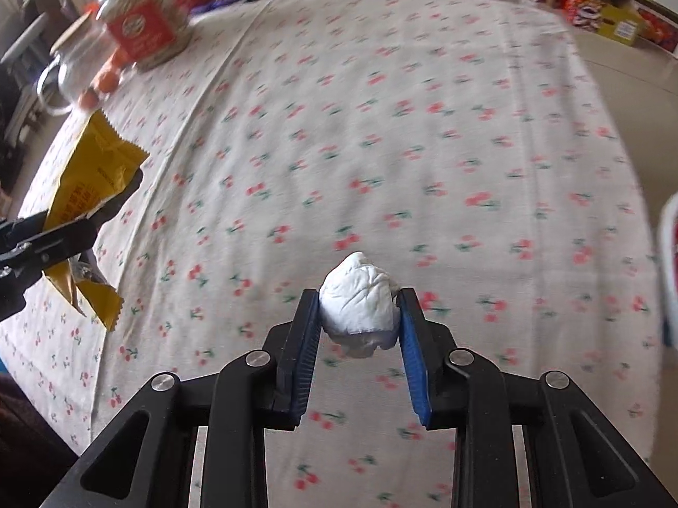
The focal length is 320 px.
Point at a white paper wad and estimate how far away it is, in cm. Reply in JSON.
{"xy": [358, 308], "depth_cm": 10.6}
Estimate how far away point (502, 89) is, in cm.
23.9
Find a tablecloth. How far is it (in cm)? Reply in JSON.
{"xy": [358, 121], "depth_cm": 24.2}
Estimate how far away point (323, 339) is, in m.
0.173
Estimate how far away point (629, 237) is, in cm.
17.4
